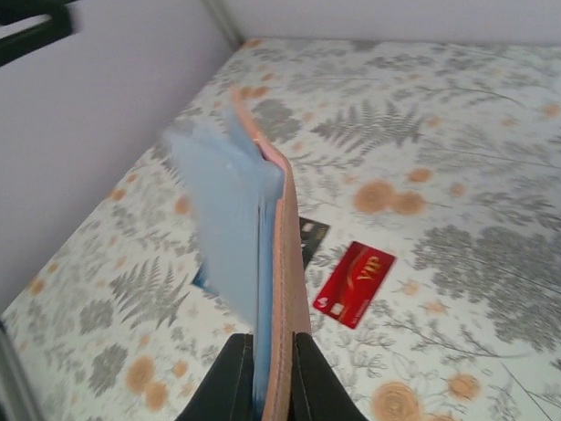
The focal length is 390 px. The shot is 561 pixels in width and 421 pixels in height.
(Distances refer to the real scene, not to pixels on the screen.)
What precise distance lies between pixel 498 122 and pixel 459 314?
0.740 ft

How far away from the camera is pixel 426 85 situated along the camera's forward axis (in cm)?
51.8

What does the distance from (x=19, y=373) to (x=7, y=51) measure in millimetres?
524

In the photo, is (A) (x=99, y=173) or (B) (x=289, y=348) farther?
(A) (x=99, y=173)

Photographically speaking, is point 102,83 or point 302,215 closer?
point 302,215

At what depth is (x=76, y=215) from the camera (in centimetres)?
72.5

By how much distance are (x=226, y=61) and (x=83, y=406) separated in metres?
0.697

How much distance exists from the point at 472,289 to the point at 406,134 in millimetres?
212

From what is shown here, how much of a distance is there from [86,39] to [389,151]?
1.758 feet

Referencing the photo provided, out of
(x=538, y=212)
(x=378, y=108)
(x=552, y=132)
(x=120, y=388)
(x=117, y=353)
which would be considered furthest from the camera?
(x=378, y=108)

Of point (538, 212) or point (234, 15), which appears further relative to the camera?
point (234, 15)

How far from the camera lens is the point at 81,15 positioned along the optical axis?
633mm

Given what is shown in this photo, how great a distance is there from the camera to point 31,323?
1.953 feet

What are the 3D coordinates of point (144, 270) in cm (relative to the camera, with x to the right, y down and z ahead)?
(-19.4, 8.6, 55.0)

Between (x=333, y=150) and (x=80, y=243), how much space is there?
458mm

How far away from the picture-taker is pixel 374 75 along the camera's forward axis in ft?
1.887

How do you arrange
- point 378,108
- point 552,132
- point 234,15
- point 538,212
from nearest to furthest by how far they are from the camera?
point 538,212 → point 552,132 → point 378,108 → point 234,15

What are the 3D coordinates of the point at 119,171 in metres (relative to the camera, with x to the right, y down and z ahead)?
(-0.318, -0.077, 0.757)

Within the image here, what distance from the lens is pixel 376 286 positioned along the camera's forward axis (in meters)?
0.389

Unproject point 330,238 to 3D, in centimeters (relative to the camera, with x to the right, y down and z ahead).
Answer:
(5.6, 3.2, 44.5)

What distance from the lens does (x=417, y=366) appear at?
0.332 m

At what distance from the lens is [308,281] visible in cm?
42.5

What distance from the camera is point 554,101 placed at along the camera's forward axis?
0.422 meters
